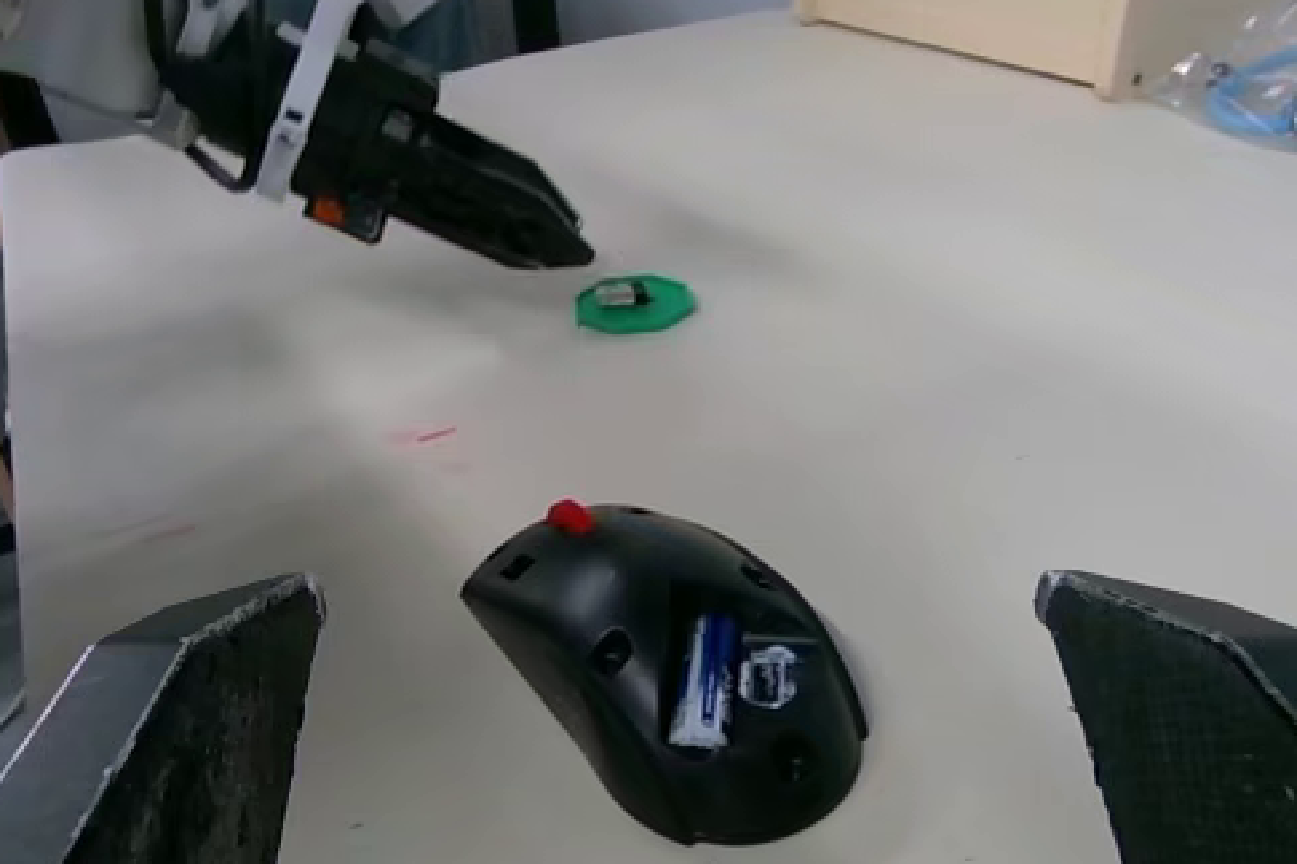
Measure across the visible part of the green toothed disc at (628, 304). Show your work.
Real span ≈ 4.7 cm
Edges: (576, 304), (696, 304)
Apparent span = 696 − 576 = 120 px
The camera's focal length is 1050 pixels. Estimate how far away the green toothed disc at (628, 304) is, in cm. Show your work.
Distance = focal length × real span / apparent span = 1050 × 4.7 / 120 = 41.1 cm
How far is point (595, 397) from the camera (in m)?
0.361
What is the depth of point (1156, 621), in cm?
8.3
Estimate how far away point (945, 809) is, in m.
0.212
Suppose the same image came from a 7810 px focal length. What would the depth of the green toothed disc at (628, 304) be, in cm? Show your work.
Distance = focal length × real span / apparent span = 7810 × 4.7 / 120 = 305.9 cm
